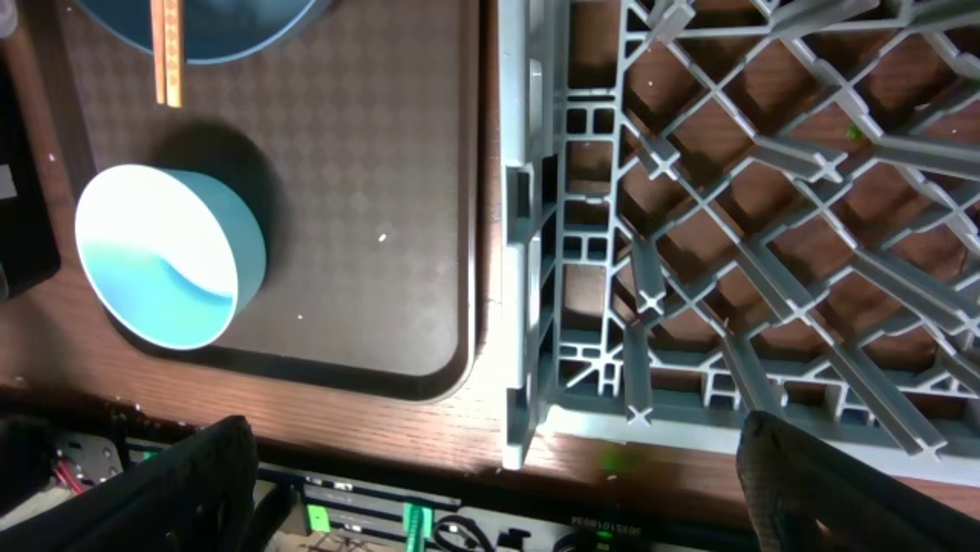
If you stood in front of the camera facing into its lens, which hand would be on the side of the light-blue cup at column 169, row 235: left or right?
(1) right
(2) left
(1)
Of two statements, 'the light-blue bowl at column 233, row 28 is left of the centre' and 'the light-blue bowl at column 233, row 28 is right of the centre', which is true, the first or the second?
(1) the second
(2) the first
(2)
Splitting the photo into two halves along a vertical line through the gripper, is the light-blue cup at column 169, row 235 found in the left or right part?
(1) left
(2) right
(1)
